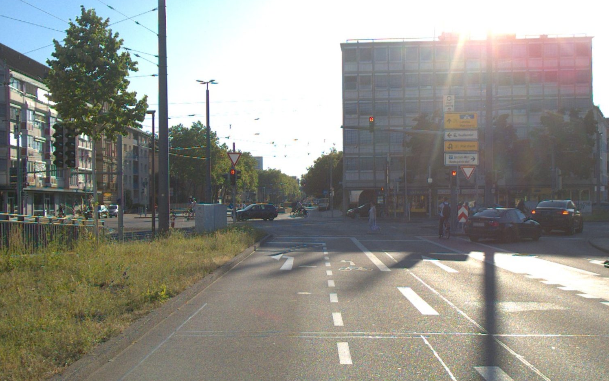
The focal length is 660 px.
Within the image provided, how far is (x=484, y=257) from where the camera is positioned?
19.0m

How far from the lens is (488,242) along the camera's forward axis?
1022 inches

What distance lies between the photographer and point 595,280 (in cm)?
1350

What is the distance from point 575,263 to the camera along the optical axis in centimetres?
1757

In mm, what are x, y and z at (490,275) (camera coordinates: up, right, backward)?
(-1799, 4144, -14435)

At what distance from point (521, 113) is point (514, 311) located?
234 ft

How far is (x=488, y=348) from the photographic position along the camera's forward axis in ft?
22.7

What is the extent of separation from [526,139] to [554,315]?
63512 mm

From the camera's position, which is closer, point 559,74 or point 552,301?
point 552,301

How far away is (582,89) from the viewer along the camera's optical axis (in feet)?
247

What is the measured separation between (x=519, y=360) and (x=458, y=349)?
650mm

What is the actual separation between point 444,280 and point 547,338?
5.66m

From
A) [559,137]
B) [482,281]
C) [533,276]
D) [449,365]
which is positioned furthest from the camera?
[559,137]

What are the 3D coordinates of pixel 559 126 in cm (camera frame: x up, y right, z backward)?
(654, 2721, -6910)

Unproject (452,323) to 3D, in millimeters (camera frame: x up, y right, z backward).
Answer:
(-1625, 1905, -8352)

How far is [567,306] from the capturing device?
10040mm

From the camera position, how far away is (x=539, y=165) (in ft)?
231

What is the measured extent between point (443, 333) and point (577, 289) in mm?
5519

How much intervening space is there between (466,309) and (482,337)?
2129 millimetres

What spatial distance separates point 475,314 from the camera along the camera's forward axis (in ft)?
29.9

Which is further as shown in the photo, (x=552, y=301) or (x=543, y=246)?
(x=543, y=246)

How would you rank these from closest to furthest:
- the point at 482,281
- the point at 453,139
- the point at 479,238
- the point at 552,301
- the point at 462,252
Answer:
the point at 552,301, the point at 482,281, the point at 462,252, the point at 479,238, the point at 453,139

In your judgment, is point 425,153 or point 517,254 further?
point 425,153
